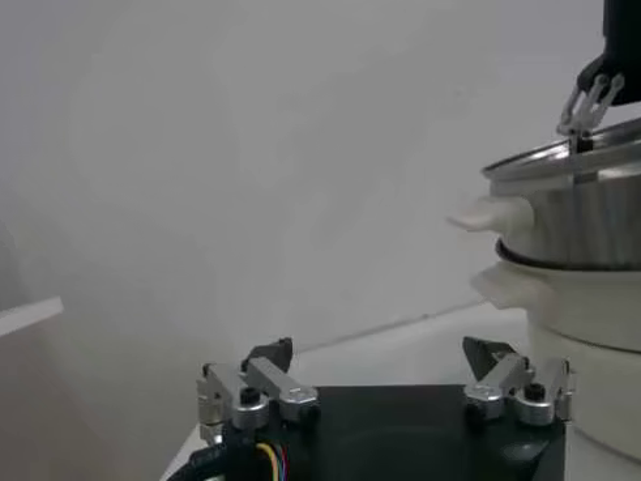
Q: For the spot at 434,58 and the spot at 295,343, which is farther from the camera?
A: The spot at 295,343 is the more distant one.
Q: From the spot at 353,30, how far is the spot at 172,183? Answer in m.
A: Straight line: 0.353 metres.
Q: What's the distance to the spot at 353,30 from the camera position? Answer in m.
A: About 0.619 metres from the camera.
Q: Taking depth into account, what's the distance between the spot at 434,58 and the spot at 584,314? Answer in m.
A: I'd say 0.469 metres.
Q: What's the camera's distance to the spot at 584,314? Answer in m.
A: Somewhere near 0.271 metres.
Q: Distance, the spot at 295,343 to the spot at 306,76? Answer in m.
A: I get 0.418 metres.
Q: Who is nearer to the camera, the spot at 609,38 or the spot at 306,76?
A: It's the spot at 609,38.
